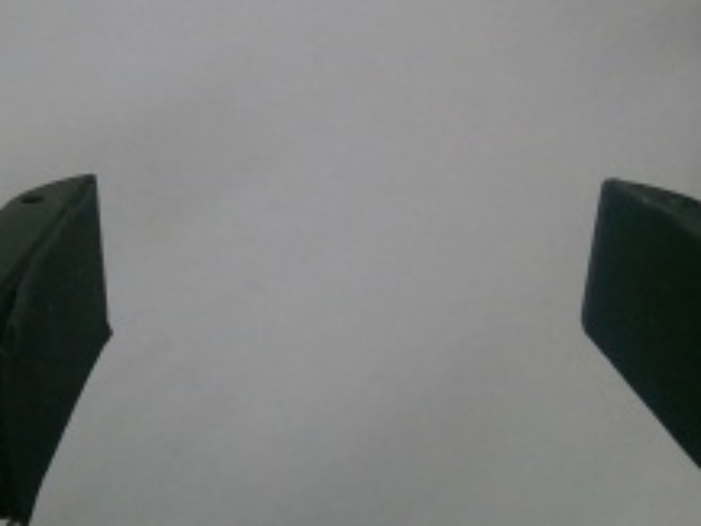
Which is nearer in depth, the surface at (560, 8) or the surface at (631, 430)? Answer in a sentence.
It looks like the surface at (631, 430) is nearer.
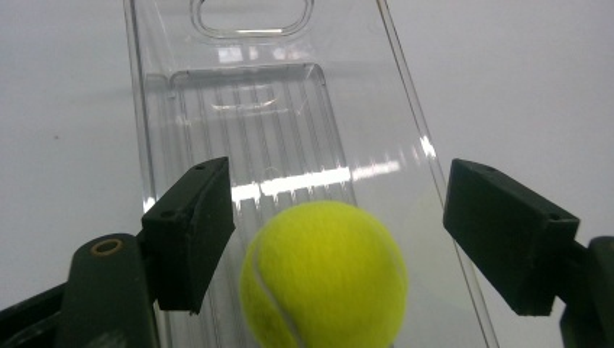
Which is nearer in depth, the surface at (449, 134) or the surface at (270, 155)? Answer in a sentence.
It looks like the surface at (270, 155) is nearer.
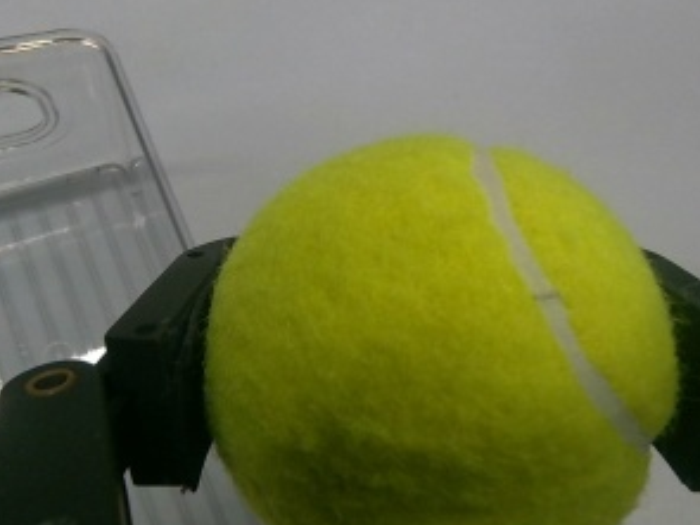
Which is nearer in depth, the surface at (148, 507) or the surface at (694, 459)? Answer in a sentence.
It looks like the surface at (694, 459) is nearer.
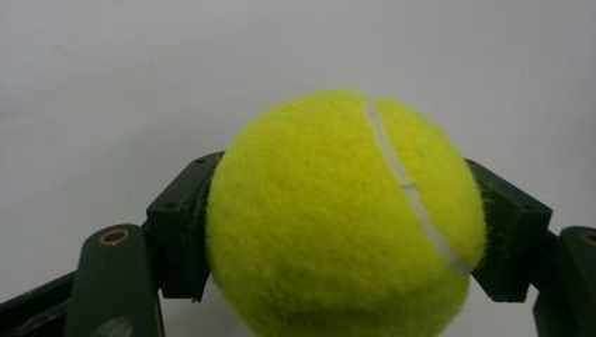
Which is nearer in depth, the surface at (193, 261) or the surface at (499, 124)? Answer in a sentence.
It looks like the surface at (193, 261) is nearer.
